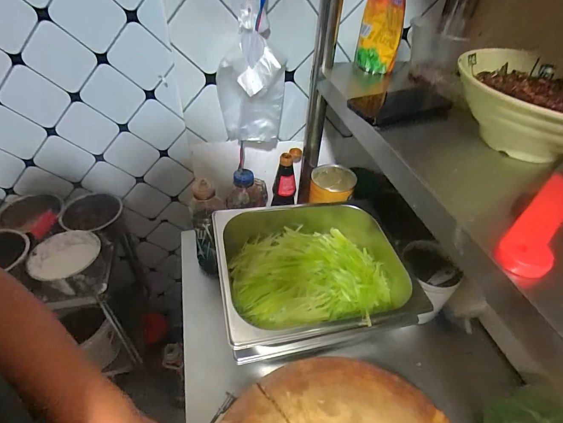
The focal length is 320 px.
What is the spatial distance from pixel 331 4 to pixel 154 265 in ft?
2.93

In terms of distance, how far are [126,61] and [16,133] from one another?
0.29m

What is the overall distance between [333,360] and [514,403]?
0.885 ft

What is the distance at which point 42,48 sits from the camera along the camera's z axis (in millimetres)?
631

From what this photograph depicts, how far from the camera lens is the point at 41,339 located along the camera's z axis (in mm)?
288

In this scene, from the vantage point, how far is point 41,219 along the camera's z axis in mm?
743

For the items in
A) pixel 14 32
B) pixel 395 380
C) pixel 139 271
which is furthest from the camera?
pixel 139 271

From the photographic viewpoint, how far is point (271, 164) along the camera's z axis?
2.475 feet

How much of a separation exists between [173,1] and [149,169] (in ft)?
1.30

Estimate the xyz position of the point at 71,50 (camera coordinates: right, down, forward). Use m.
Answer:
(-0.407, -0.312, 0.635)

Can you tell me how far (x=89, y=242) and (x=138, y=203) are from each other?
193mm

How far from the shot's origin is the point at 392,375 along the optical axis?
0.49 metres

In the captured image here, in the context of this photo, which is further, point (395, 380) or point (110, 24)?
point (110, 24)

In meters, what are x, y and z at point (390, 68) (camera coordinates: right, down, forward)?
(0.192, -0.250, 0.561)

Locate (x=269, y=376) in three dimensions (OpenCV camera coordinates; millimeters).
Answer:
(-18, 254, 484)

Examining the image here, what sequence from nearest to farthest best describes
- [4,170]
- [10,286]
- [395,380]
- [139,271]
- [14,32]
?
[10,286] → [395,380] → [14,32] → [4,170] → [139,271]

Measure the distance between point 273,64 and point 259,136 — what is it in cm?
13.7

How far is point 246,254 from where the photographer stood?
610 mm

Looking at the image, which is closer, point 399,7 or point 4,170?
point 399,7

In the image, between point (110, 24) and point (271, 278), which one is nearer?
point (271, 278)

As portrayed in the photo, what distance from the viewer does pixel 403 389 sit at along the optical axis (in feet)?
1.57

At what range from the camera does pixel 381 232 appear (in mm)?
656

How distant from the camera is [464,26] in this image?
59.2 cm
